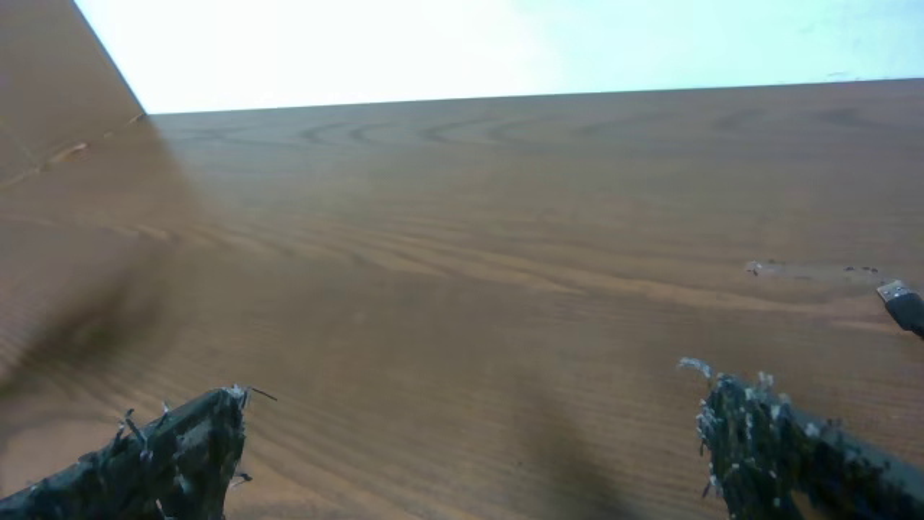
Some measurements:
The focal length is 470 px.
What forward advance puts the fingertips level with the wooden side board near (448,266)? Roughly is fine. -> around 27 centimetres
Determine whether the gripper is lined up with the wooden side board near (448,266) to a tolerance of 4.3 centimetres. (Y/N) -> N
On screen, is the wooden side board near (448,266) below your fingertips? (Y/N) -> N
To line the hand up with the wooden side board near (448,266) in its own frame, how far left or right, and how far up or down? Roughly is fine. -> left: 1 centimetre and down: 9 centimetres
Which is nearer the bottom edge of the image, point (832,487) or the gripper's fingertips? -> point (832,487)
